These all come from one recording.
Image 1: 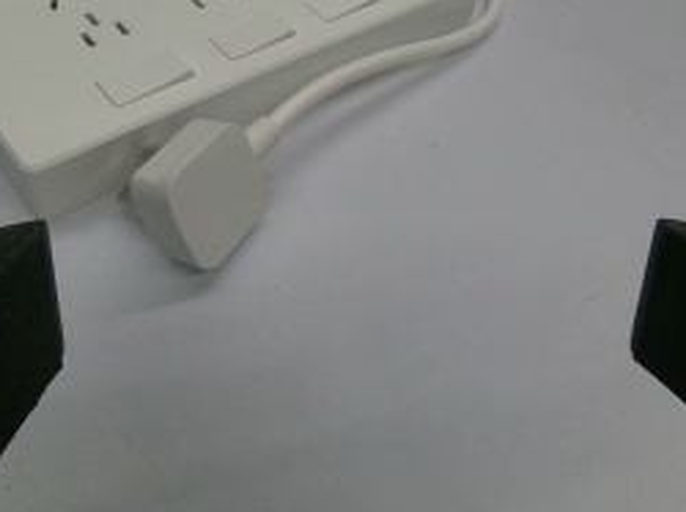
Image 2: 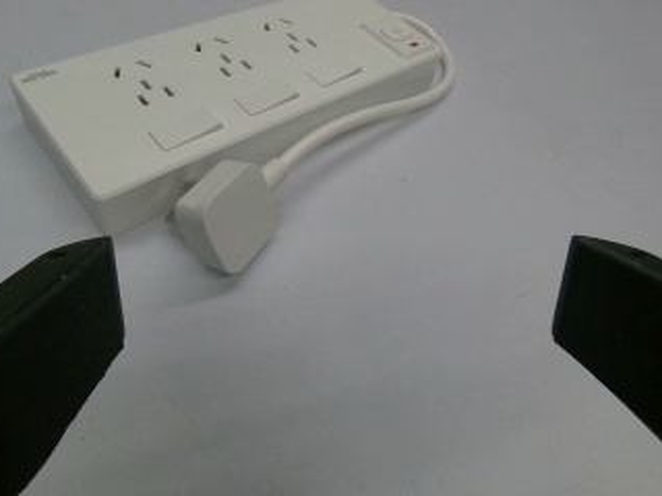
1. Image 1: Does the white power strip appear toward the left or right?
left
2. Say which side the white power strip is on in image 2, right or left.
left
